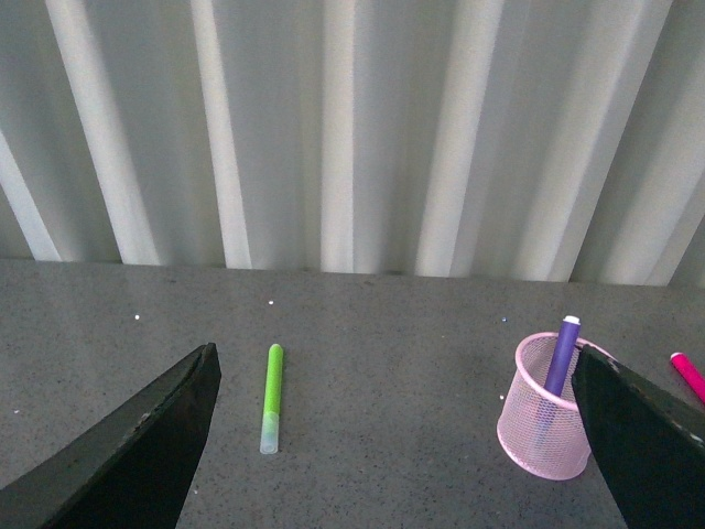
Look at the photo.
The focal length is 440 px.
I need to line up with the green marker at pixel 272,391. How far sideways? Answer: 89 mm to the left, roughly.
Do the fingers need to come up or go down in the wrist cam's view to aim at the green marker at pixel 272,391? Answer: I'd say down.
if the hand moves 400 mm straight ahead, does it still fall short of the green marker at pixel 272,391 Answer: no
